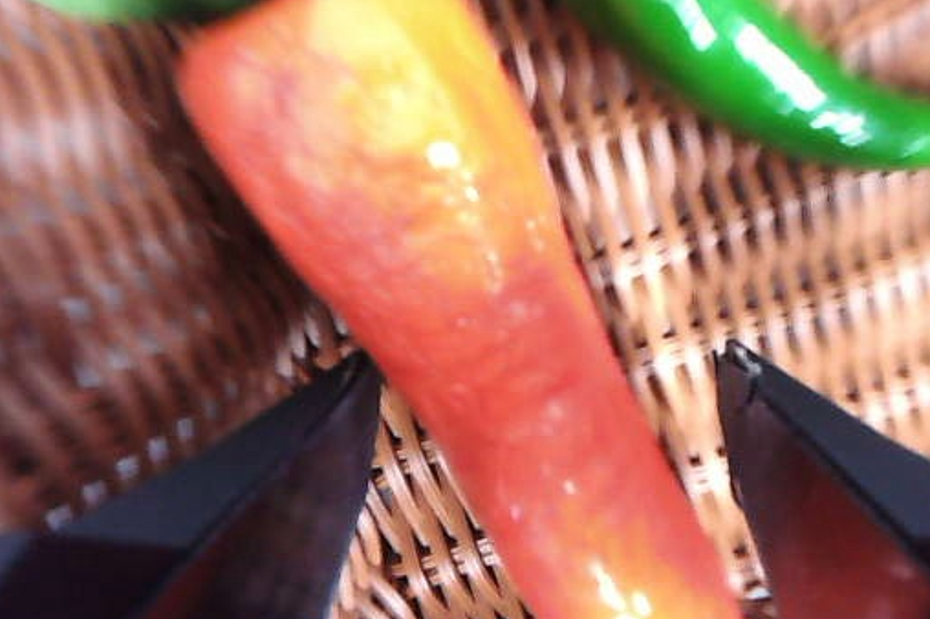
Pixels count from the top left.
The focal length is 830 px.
Query: For alignment with the green pepper near (685, 2), would you move the gripper left or right?
Result: right
Query: Looking at this frame, should the TCP go left to align with the basket near (832, 259)? True or false?
Result: false
Query: How far are the fingers' ends from the carrot near (449, 293), in centimetres?
Result: 3
